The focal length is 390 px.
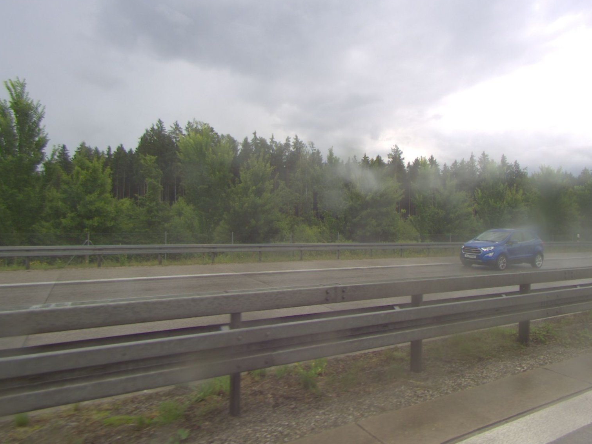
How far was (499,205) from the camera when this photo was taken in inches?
1130

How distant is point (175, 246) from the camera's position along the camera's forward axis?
15.0 meters

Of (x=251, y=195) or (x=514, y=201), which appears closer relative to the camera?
(x=251, y=195)

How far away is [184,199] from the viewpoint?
61.1 ft

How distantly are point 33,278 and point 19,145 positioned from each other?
26.7 ft

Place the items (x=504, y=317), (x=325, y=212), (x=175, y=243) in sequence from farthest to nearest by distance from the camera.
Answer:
(x=325, y=212), (x=175, y=243), (x=504, y=317)

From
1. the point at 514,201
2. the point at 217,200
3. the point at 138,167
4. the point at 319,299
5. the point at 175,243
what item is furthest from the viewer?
the point at 514,201

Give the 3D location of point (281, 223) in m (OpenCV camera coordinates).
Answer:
(-0.72, 0.09, 19.95)

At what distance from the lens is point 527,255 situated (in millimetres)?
15658

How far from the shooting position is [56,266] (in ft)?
42.2

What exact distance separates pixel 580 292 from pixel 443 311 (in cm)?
274

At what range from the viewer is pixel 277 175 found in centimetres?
2129

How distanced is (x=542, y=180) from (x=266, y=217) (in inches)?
996

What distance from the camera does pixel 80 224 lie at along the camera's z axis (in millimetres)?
16590

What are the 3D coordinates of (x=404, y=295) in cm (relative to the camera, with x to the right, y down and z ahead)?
(113, 74, 398)

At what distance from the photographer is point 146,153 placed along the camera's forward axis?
18276 mm

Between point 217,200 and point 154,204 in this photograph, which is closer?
point 154,204

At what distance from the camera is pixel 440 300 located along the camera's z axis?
15.5 feet

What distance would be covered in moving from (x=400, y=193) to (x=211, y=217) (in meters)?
11.3

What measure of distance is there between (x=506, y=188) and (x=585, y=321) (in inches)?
1094

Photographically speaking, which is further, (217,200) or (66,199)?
(217,200)

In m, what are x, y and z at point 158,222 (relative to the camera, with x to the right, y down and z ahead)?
(-6.46, 0.01, 18.59)

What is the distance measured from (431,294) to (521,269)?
1.53m
